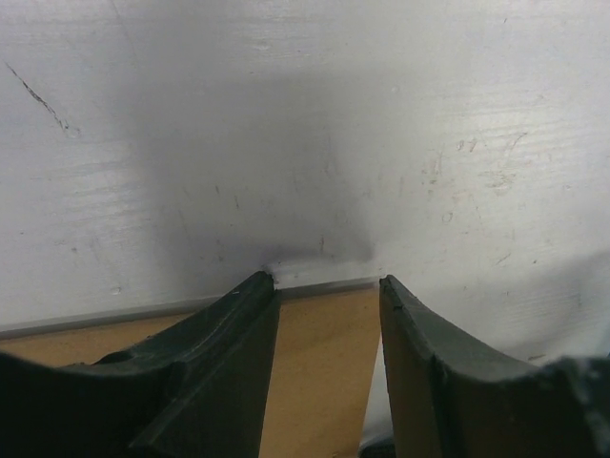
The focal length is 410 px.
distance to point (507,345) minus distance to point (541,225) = 4 centimetres.
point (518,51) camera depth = 13 centimetres.
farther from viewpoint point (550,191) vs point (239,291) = Point (550,191).
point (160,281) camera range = 14 centimetres.
